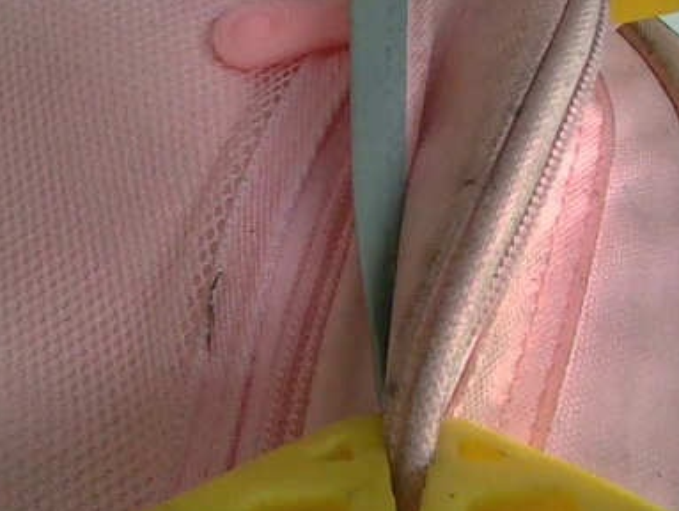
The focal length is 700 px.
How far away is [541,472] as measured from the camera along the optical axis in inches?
2.96

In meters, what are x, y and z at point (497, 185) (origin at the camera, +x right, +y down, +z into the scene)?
(0.021, -0.009, 0.091)

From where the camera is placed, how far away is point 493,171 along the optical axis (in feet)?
0.302

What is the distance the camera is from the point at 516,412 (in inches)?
3.98

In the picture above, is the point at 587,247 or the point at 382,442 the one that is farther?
the point at 587,247

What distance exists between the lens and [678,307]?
108 millimetres

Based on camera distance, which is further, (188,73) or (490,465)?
(188,73)

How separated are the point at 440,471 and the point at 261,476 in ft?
0.062

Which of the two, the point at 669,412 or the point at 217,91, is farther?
the point at 217,91

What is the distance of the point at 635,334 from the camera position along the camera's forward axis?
0.107m

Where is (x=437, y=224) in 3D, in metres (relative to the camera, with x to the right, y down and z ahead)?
(0.013, -0.004, 0.093)

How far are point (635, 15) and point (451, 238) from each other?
0.072 metres

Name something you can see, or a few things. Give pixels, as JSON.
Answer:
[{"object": "grey strip", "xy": [380, 121]}, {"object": "student bag", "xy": [31, 229]}]

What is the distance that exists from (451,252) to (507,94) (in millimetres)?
27

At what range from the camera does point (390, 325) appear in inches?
3.60

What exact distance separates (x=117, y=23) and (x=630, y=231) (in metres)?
0.102

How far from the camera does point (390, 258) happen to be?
0.321 feet

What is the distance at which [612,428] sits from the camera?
0.334ft
